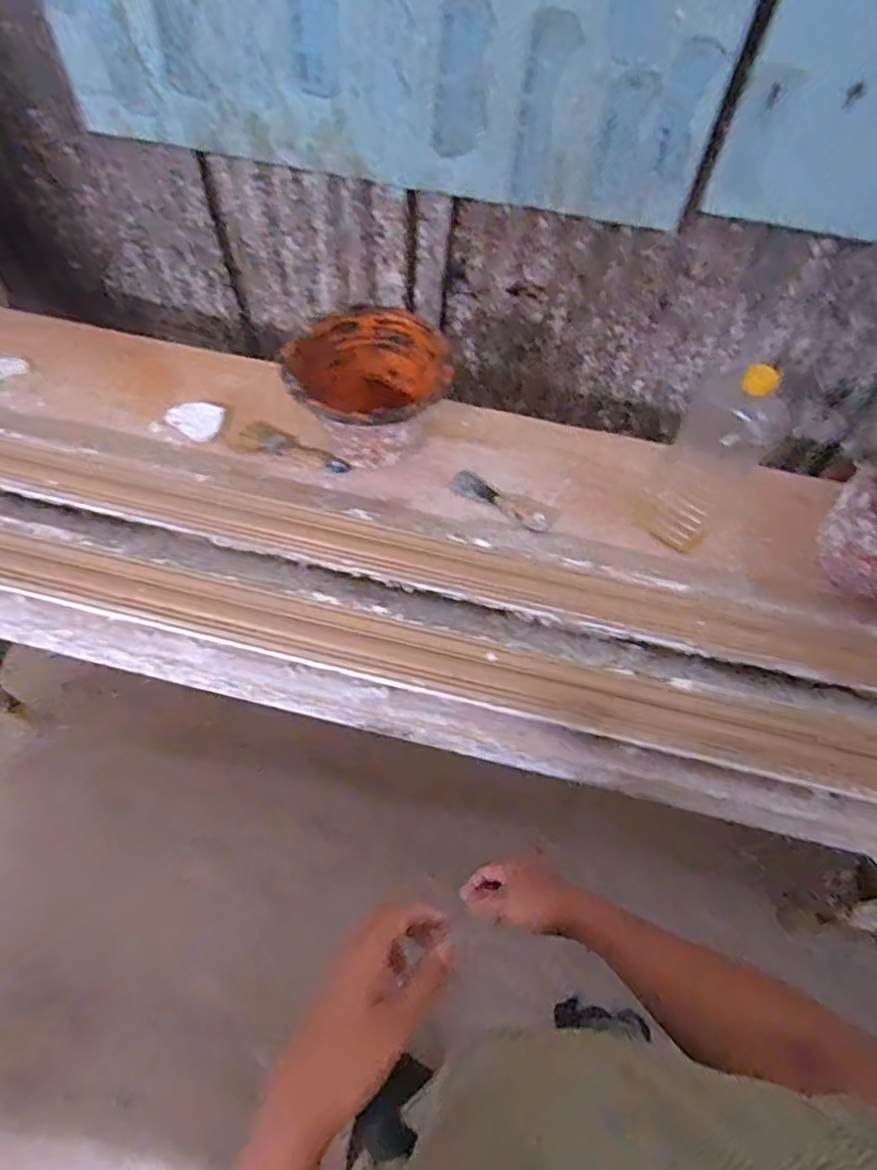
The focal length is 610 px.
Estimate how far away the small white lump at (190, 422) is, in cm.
103.0
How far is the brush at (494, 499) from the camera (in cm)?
97.5
